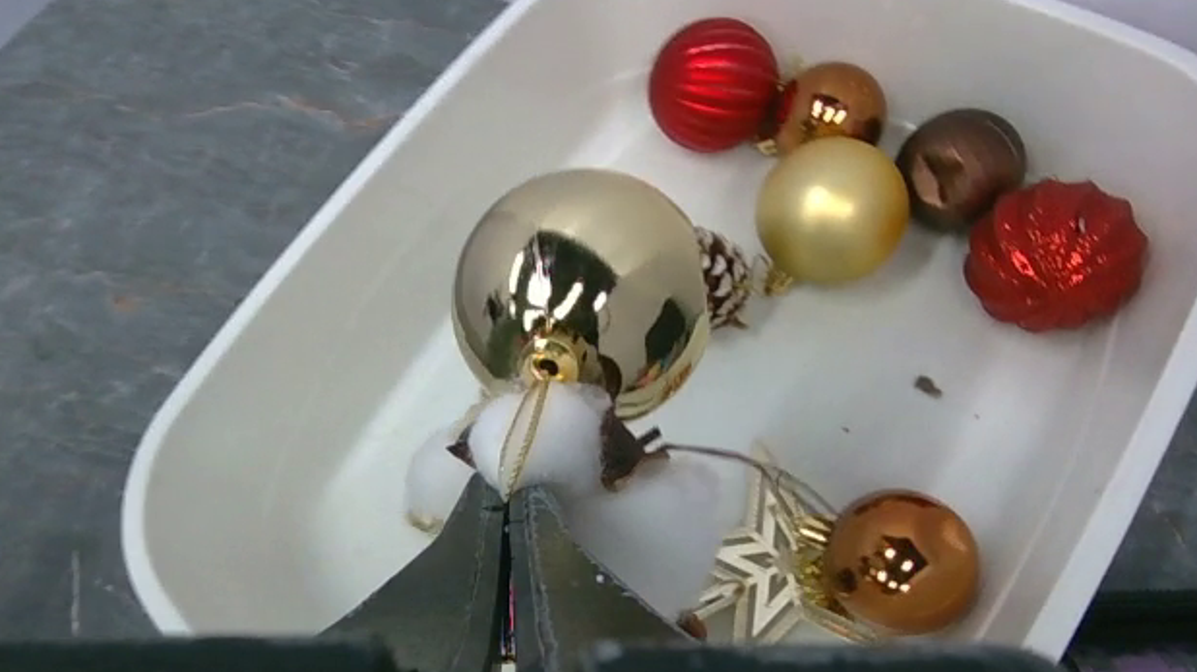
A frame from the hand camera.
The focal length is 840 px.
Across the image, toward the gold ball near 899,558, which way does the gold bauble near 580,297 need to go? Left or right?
Right.
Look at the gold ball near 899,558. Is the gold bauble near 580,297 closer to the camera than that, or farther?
Closer.
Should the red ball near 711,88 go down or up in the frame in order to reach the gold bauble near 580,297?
Down.
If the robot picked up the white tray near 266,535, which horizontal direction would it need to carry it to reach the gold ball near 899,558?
Right.
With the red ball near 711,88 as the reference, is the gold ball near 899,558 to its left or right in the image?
Right.
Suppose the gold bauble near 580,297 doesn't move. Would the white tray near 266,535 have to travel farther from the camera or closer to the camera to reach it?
Closer.
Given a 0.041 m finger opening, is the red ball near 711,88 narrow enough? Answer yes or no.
No.
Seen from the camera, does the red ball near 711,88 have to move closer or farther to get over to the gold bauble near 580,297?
Closer.
